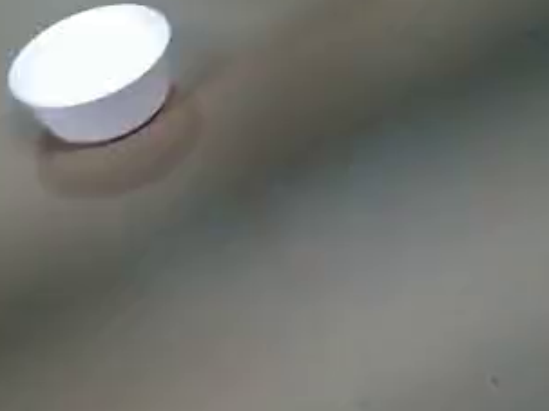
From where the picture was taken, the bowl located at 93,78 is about 508mm away.
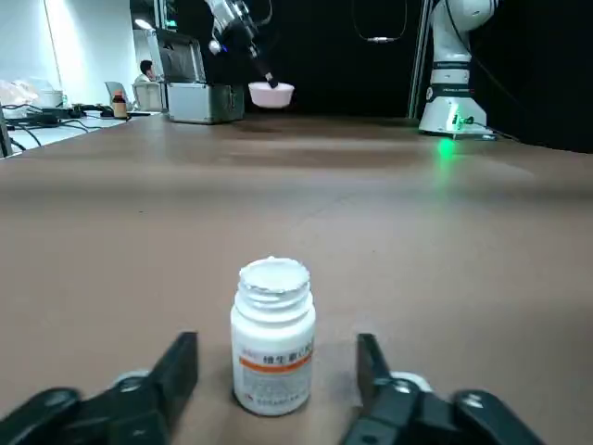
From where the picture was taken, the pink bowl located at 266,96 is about 916mm away.
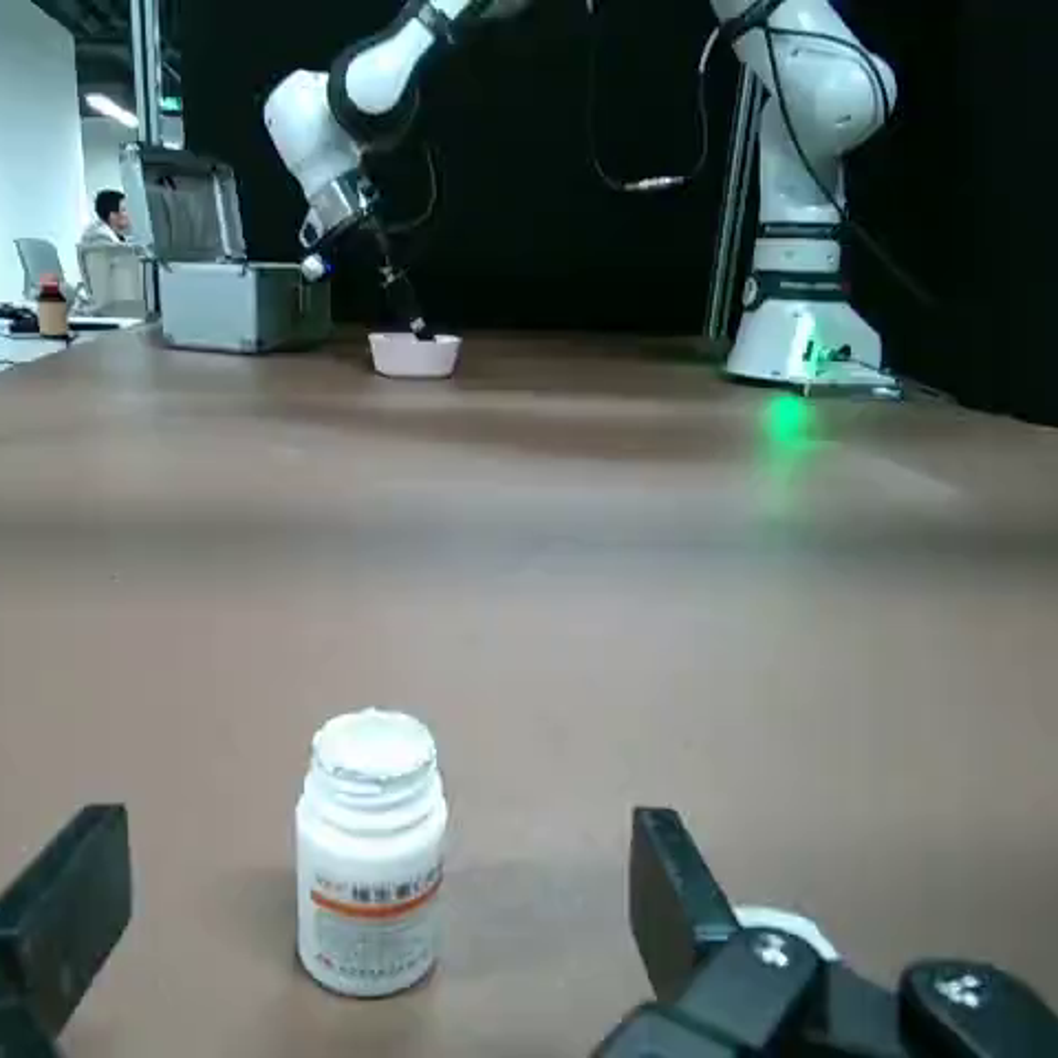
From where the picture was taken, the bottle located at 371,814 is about 177mm away.
